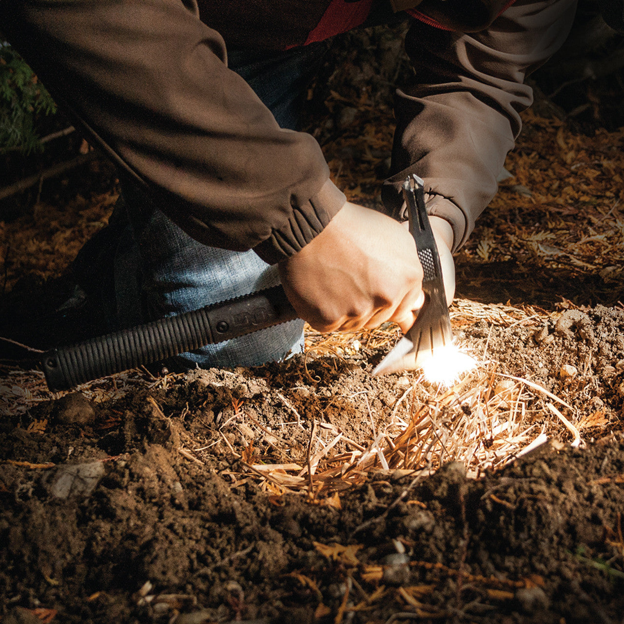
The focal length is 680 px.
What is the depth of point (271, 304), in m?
0.526
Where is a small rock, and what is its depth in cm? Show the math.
Location: (75, 479)
Opposite edges: (49, 488), (104, 470)
Apparent size = sqrt((104 - 49)**2 + (488 - 470)**2) = 58 px
Real size ~ 3.6 cm
Distance from the camera = focal length * real size / apparent size = 680 * 3.6 / 58 = 42.2 cm
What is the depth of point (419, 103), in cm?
62.5
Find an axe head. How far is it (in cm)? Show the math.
Location: (432, 289)
Opposite edges: (417, 367), (423, 182)
Apparent size = sqrt((423 - 417)**2 + (367 - 182)**2) = 185 px
Real size ~ 14.3 cm
Distance from the camera = focal length * real size / apparent size = 680 * 14.3 / 185 = 52.6 cm
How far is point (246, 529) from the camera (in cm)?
39.4
